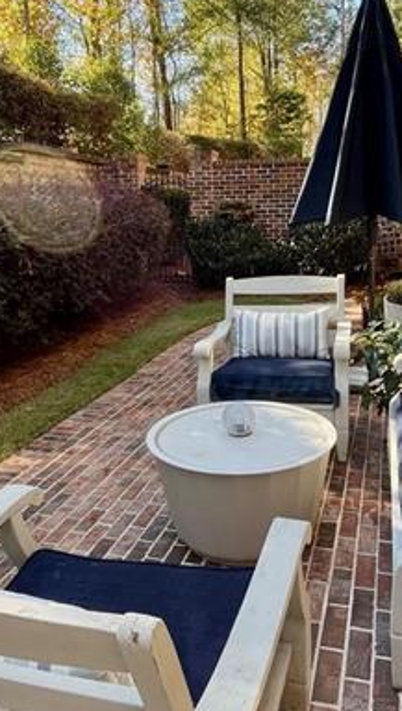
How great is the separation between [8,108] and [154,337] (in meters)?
3.69

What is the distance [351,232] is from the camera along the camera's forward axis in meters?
8.04

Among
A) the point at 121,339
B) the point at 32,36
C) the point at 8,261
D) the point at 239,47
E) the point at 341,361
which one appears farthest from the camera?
the point at 239,47

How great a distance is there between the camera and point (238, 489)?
7.55 ft

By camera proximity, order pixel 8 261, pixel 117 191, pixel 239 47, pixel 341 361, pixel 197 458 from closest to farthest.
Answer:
pixel 197 458 → pixel 341 361 → pixel 8 261 → pixel 117 191 → pixel 239 47

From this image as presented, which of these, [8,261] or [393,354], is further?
[8,261]

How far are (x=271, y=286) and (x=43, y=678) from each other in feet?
11.7

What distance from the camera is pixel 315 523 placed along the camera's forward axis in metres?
2.73

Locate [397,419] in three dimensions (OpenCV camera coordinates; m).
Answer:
(0.95, 0.30, 2.86)

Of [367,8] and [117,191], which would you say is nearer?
[367,8]

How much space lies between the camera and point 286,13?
13453 millimetres

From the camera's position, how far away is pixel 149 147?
11.0 meters

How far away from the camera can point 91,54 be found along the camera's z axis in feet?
39.4

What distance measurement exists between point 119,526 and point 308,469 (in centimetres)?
99

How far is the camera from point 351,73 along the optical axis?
3556 millimetres

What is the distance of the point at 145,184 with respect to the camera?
10.1 m

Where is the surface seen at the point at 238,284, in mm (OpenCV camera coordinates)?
(264, -513, 4140)

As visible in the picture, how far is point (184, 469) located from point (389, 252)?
737 cm

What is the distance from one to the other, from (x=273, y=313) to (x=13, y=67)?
5.98 metres

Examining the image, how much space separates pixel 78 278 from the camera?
6.11 metres

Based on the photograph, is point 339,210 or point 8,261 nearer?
point 339,210

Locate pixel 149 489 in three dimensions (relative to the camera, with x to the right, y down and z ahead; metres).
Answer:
(-0.27, 0.70, 3.17)

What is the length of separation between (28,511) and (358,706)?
1782 mm
